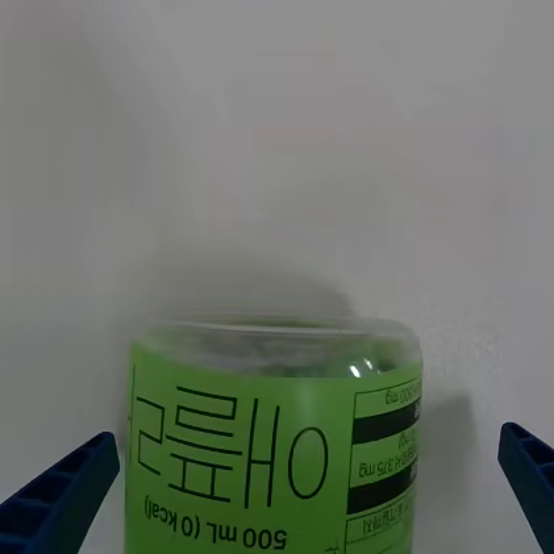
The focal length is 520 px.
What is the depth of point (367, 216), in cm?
14.8
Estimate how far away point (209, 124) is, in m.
0.145
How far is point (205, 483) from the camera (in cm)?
8.8
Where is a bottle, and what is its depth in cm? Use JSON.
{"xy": [269, 508], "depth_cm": 8.6}
